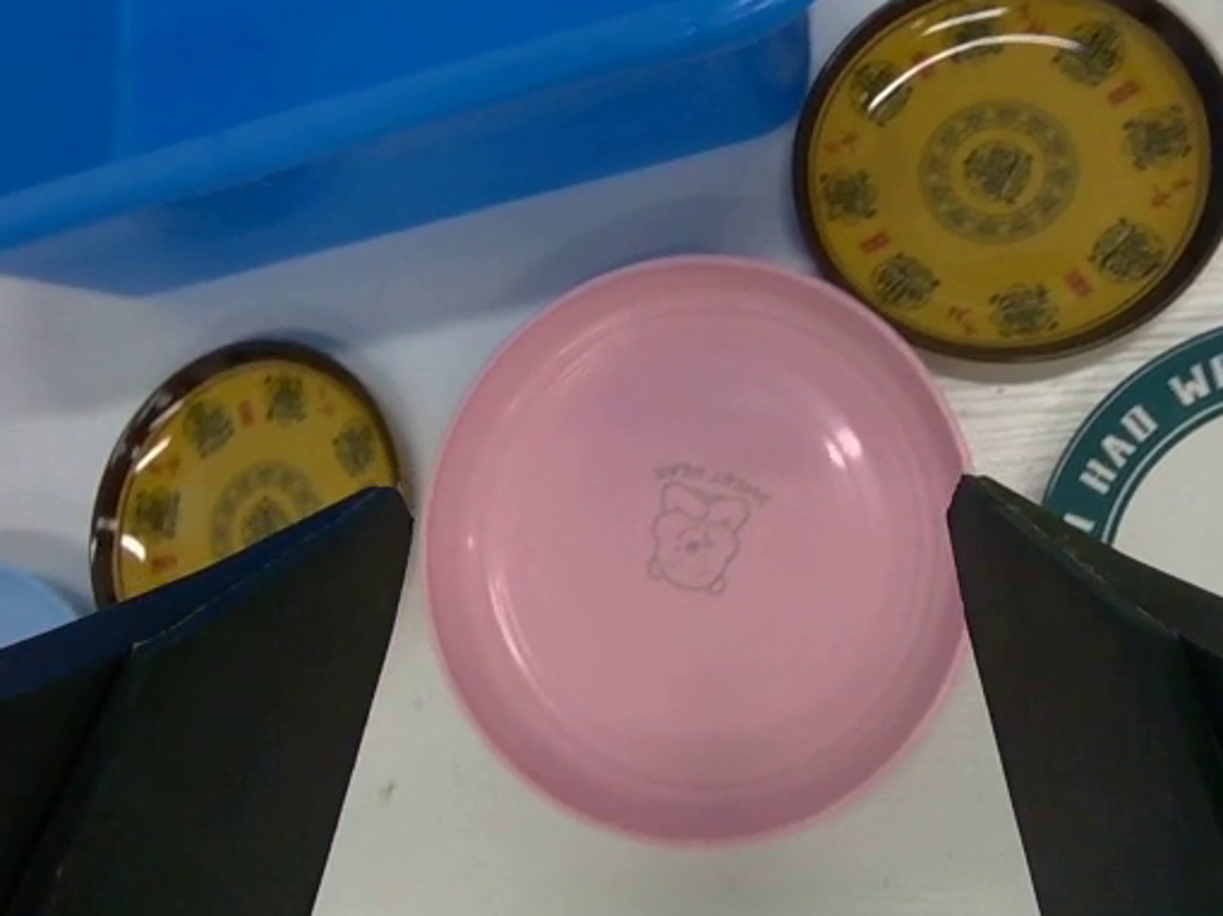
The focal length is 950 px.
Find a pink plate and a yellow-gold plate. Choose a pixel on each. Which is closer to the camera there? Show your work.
Pink plate: pixel (696, 605), depth ≈ 34.3 cm
Yellow-gold plate: pixel (260, 432), depth ≈ 40.2 cm
Depths: 34.3 < 40.2
Answer: pink plate
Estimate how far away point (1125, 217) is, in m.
0.33
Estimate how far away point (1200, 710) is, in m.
0.07
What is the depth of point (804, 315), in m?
0.34
